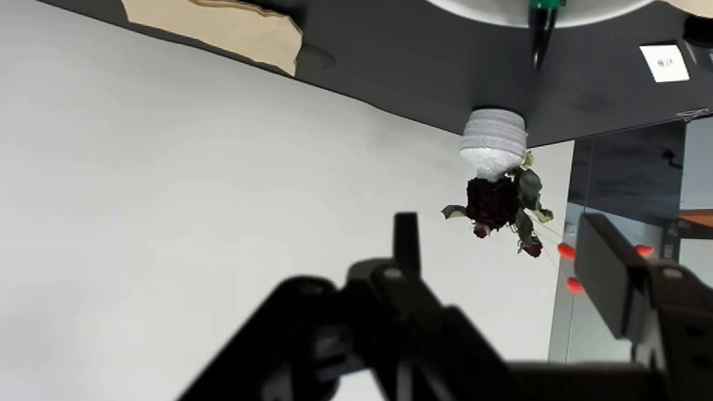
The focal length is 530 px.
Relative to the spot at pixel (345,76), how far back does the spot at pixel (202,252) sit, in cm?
9.0
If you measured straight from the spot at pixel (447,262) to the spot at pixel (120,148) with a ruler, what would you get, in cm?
47.7
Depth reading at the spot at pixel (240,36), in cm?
50.9
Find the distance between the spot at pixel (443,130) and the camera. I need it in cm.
78.7
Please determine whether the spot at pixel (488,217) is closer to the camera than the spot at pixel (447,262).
yes
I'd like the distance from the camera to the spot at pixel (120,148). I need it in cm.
63.2
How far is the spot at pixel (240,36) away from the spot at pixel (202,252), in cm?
28.8
